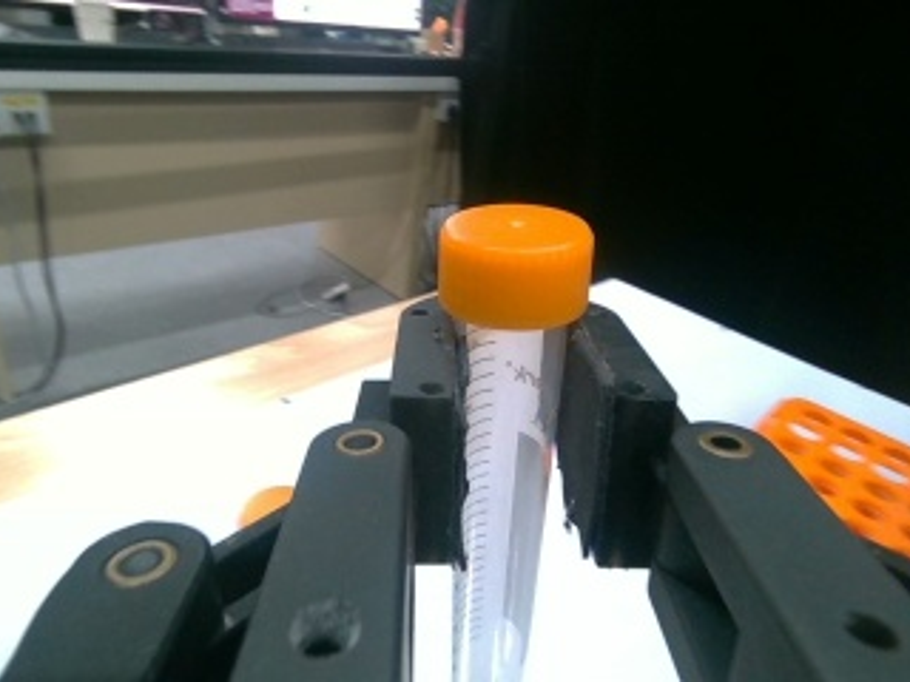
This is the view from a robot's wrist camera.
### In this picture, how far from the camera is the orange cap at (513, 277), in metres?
It's about 0.085 metres away.

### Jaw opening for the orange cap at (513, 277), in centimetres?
Something like 2.2 centimetres.

